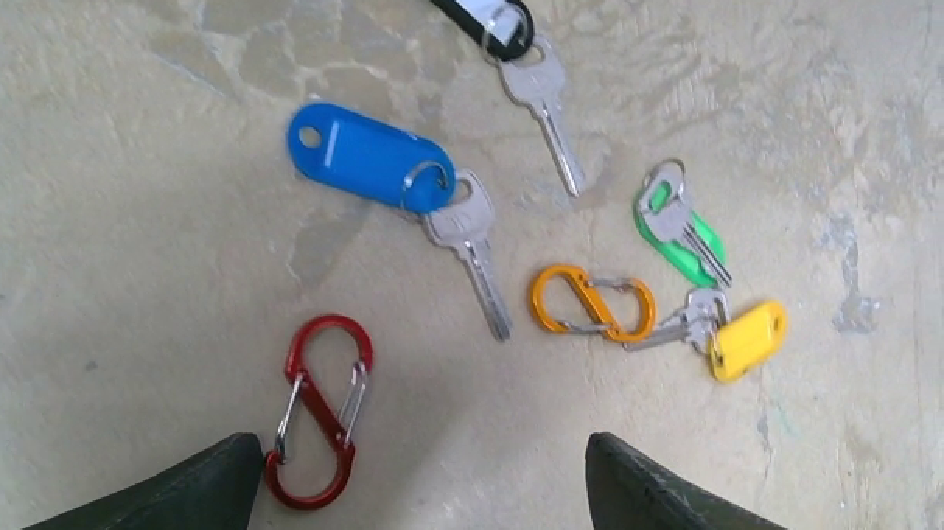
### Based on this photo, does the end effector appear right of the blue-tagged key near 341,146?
yep

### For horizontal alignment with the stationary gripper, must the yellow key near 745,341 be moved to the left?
yep

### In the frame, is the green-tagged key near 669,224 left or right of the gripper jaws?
right

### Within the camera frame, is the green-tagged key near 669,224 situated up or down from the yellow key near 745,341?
up

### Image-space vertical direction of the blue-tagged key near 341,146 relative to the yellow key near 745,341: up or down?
up

